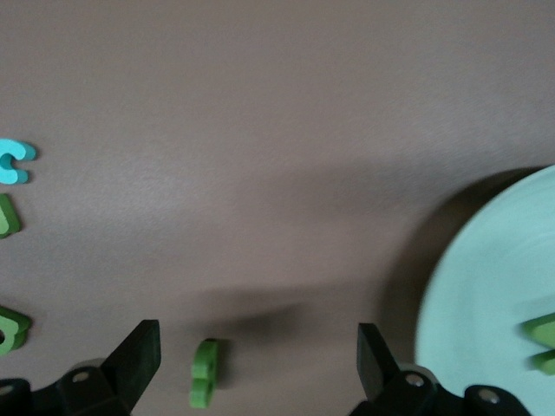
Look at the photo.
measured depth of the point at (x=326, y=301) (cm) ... 20
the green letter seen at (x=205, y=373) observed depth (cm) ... 18
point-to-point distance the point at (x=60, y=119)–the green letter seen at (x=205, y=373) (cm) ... 17
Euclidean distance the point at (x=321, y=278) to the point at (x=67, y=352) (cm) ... 16
